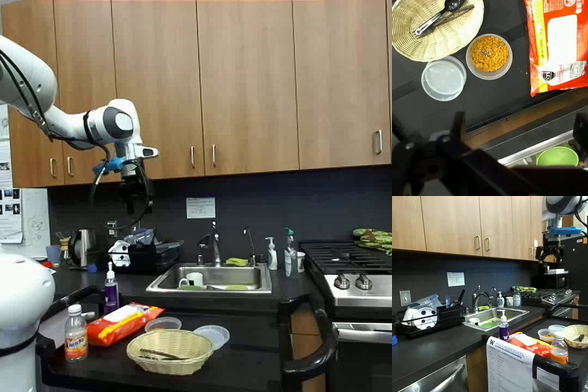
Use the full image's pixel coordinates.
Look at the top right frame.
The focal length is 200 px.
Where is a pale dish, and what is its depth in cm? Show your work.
Location: (444, 78)
Endpoints: (422, 86), (466, 72)
Size in the image = √((466 − 422)² + (86 − 72)²) = 46 px
Physical size ≈ 13.4 cm
Distance = focal length × physical size ÷ size in the image = 200 × 13.4 ÷ 46 = 58.3 cm
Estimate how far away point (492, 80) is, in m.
0.571
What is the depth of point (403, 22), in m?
0.485
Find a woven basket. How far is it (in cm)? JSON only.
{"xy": [451, 41], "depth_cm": 50.7}
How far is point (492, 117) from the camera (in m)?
0.626
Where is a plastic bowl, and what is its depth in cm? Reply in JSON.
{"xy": [488, 76], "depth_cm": 53.2}
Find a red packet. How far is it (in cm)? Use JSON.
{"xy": [561, 46], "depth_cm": 46.8}
